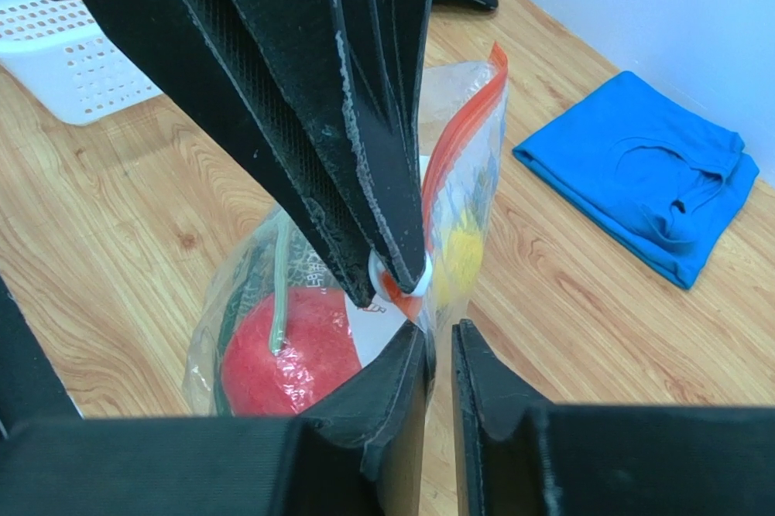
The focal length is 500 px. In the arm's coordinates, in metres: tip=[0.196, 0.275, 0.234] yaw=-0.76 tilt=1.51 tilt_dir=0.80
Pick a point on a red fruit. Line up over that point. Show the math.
Red fruit: pixel (295, 371)
Spot straight below the gripper: (366, 494)
Offset right in the image ≈ -0.044 m
Offset up in the image ≈ 0.010 m
Image right, in the arm's axes = (cos(yaw), sin(yaw)) = (cos(-0.76), sin(-0.76)) = (0.725, -0.689)
Image up, in the arm's axes = (-sin(yaw), cos(yaw)) = (0.689, 0.725)
Move = offset right · image right + offset up · image up = -0.044 · (0.725, -0.689) + 0.010 · (0.689, 0.725) = (-0.025, 0.038) m
New position = tip + move = (0.196, 0.275) + (-0.025, 0.038) = (0.171, 0.313) m
Distance to move = √((-0.025)² + 0.038²) = 0.045 m
Lined up before the move (within 0.02 m)? 0.045 ≥ 0.02, so no
